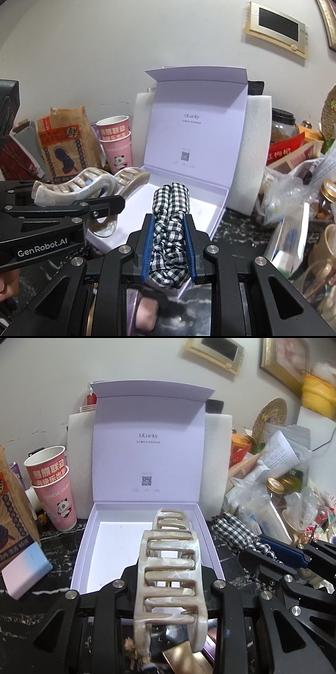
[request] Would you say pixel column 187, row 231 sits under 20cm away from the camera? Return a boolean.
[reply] true
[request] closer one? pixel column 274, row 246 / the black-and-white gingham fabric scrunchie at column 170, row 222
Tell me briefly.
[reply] The black-and-white gingham fabric scrunchie at column 170, row 222 is nearer.
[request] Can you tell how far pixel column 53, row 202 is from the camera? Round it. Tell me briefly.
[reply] Maybe 9cm.
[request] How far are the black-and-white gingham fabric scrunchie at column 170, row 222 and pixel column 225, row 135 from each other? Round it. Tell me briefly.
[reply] About 24cm.
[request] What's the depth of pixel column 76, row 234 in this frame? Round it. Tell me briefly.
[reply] I'd say 8cm.
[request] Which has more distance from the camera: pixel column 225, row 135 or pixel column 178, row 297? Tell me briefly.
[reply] Pixel column 225, row 135 is deeper.
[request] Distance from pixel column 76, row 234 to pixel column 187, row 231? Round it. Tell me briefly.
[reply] They're about 7cm apart.
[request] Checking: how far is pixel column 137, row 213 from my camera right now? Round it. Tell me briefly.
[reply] 34cm or so.
